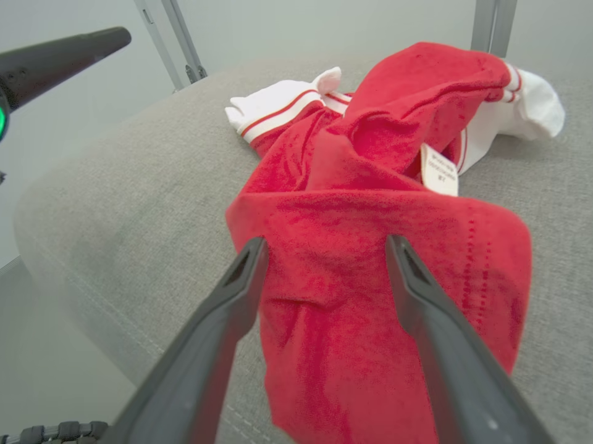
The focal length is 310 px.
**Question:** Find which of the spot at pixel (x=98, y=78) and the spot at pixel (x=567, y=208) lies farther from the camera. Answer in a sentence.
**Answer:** Of the spot at pixel (x=98, y=78) and the spot at pixel (x=567, y=208), the one sitting further away is the spot at pixel (x=98, y=78).

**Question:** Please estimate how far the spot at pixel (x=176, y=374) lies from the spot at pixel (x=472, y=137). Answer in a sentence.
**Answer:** A string stretched from the spot at pixel (x=176, y=374) to the spot at pixel (x=472, y=137) would measure 20.1 cm.

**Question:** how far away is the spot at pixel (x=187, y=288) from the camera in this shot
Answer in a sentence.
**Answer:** The distance between the lens and the spot at pixel (x=187, y=288) is 20.5 cm.

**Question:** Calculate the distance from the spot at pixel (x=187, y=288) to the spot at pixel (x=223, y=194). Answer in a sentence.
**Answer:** distance from the spot at pixel (x=187, y=288) to the spot at pixel (x=223, y=194) is roughly 8.0 cm

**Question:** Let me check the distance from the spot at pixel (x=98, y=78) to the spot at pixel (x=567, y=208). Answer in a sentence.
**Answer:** Going straight from the spot at pixel (x=98, y=78) to the spot at pixel (x=567, y=208) covers 98.8 cm.

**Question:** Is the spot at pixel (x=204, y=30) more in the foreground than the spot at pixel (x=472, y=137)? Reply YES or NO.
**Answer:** NO.

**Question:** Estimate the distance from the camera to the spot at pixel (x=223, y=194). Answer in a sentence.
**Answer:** The distance from the camera to the spot at pixel (x=223, y=194) is 24.9 cm.

